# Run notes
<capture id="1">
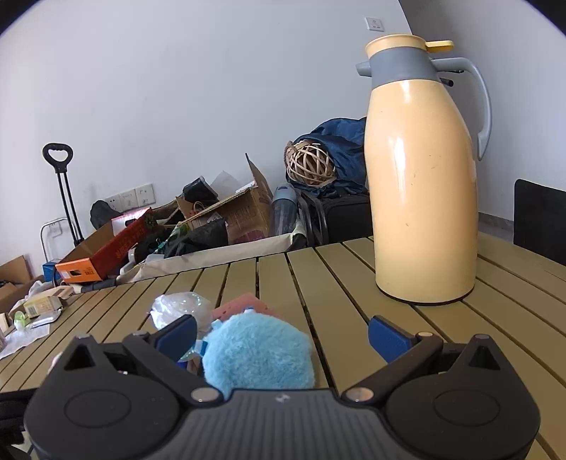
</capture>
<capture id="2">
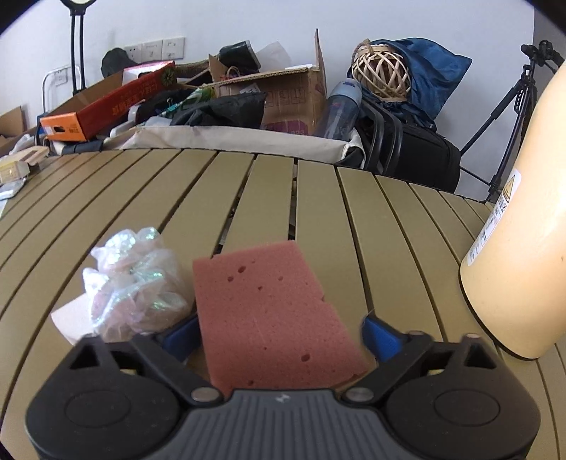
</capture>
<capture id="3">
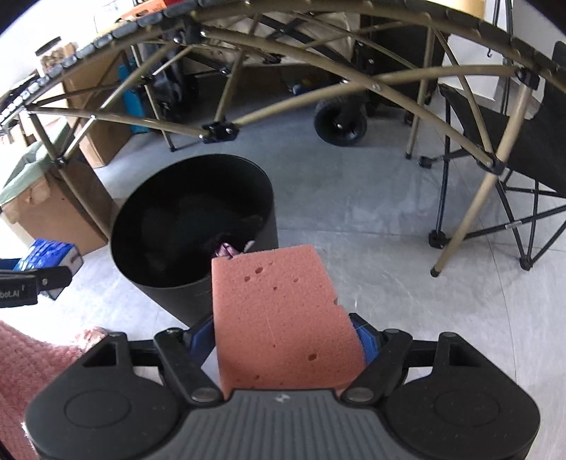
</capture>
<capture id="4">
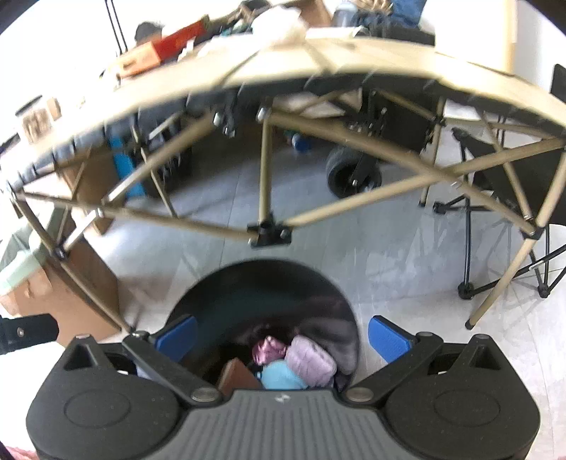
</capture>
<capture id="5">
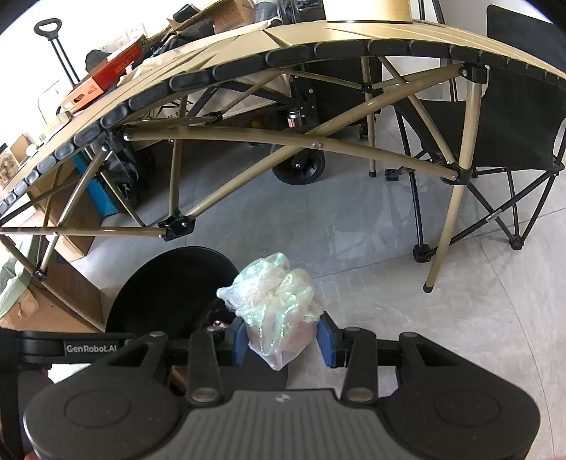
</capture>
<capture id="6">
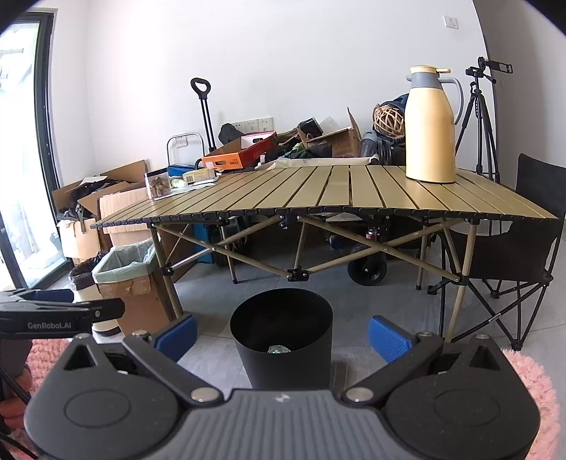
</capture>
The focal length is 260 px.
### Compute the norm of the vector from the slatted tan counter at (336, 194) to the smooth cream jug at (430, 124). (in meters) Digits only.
0.318

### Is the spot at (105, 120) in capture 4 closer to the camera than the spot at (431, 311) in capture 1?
yes

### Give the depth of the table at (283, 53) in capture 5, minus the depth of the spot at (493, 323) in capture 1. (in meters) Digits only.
-0.082

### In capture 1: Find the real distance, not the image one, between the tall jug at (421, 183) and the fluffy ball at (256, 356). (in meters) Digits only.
0.217

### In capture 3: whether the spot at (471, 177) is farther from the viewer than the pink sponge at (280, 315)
yes

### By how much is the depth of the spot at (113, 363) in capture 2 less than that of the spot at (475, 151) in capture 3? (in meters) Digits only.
0.194

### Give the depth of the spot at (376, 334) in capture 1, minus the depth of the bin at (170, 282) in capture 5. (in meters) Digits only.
-0.268

